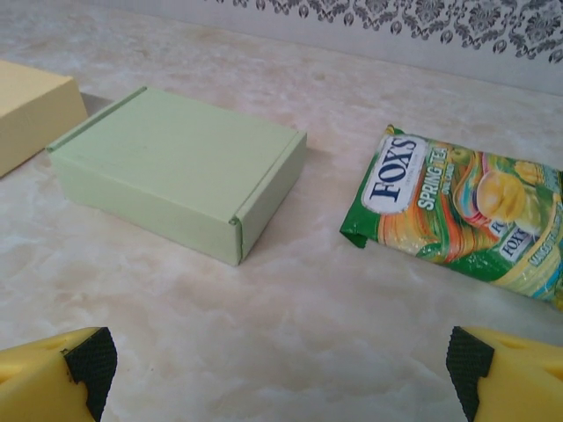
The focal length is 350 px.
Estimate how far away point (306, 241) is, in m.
0.242
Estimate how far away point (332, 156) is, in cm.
30.8
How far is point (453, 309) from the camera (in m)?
0.211
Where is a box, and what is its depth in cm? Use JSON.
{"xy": [200, 173], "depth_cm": 22.3}
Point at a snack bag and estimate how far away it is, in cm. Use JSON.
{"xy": [476, 213], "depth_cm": 23.0}
